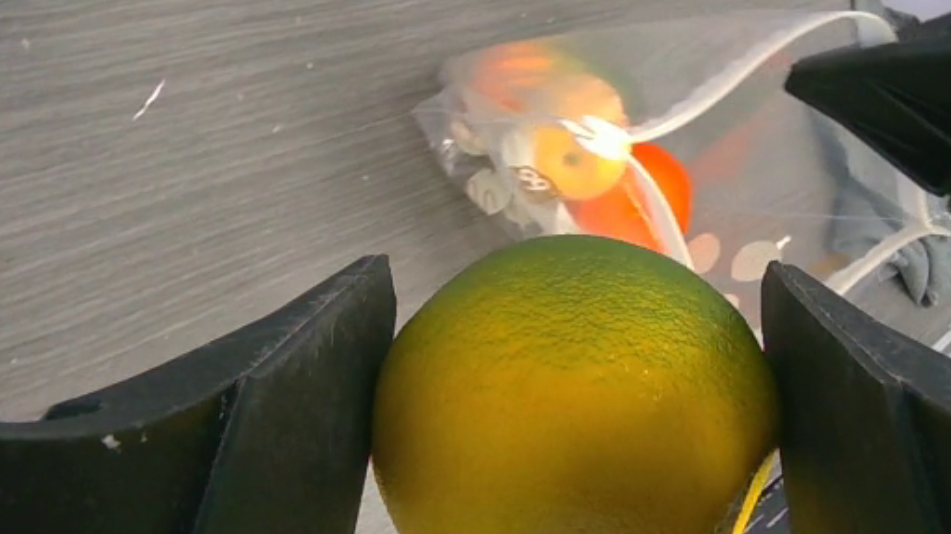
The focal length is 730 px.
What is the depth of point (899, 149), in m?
0.301
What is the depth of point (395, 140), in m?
0.432
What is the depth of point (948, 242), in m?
0.670
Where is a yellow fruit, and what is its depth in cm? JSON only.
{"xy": [579, 413], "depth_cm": 10.4}
